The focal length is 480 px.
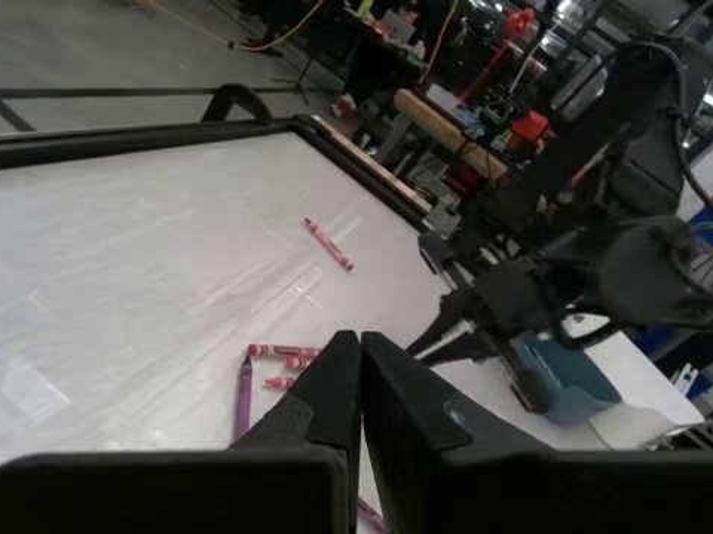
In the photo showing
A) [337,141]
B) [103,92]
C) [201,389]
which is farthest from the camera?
[103,92]

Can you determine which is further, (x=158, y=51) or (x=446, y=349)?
(x=158, y=51)

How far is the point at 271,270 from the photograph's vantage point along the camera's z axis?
0.489 m

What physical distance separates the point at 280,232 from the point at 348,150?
38.9cm

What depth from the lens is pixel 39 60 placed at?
1.923 metres

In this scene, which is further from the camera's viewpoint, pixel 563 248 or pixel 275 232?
pixel 275 232

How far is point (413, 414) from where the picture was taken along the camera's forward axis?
6.9cm

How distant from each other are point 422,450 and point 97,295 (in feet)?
1.073

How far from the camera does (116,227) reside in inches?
15.49

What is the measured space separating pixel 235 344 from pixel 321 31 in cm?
352.8

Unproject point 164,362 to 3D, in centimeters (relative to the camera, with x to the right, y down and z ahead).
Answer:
(-13.3, 6.6, 32.1)

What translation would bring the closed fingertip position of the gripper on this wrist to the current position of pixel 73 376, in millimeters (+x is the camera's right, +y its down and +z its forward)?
(-169, 46, 162)

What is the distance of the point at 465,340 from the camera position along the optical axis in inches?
16.78

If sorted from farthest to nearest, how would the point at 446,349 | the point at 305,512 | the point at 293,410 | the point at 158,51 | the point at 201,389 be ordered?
1. the point at 158,51
2. the point at 446,349
3. the point at 201,389
4. the point at 293,410
5. the point at 305,512

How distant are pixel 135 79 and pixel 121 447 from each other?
2.535 metres

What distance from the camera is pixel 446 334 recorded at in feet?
1.441

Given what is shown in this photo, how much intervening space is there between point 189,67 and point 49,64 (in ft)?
3.523

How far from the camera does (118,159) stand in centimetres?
47.5

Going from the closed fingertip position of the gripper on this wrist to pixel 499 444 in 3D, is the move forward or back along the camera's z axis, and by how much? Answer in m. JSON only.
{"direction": "back", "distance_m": 0.049}

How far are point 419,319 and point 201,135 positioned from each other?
0.366m

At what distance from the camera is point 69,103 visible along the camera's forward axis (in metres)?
1.820

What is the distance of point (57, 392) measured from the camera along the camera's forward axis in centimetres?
25.8

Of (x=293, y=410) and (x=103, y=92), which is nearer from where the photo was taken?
(x=293, y=410)

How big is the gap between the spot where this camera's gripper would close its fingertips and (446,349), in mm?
339

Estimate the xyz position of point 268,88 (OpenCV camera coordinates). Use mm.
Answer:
(-644, -1295, 3442)

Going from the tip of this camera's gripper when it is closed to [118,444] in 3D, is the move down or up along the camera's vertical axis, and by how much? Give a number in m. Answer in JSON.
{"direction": "down", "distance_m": 0.081}

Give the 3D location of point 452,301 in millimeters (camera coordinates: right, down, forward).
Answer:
(83, 31, 433)
